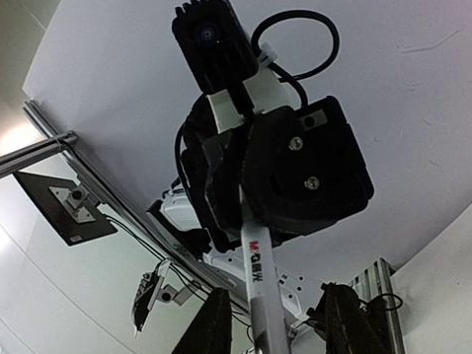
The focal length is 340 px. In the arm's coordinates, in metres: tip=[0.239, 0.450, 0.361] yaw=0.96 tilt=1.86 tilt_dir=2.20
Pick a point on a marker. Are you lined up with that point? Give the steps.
Marker: pixel (259, 271)
Where the gripper would land, going straight down: (286, 297)
Error right in the picture ≈ 0.000 m
Error up in the picture ≈ 0.003 m
Picture right, in the arm's axes = (cos(yaw), sin(yaw)) = (cos(0.96), sin(0.96)) = (0.574, 0.819)
Picture up, in the arm's axes = (-sin(yaw), cos(yaw)) = (-0.819, 0.574)
Move = error right · picture right + error up · picture up = 0.000 · (0.574, 0.819) + 0.003 · (-0.819, 0.574) = (-0.002, 0.002) m
Goal = tip + move = (0.239, 0.450) + (-0.002, 0.002) = (0.237, 0.452) m
Distance to move = √((-0.002)² + 0.002²) = 0.003 m
Lined up (within 0.02 m)? 0.003 < 0.02, so yes
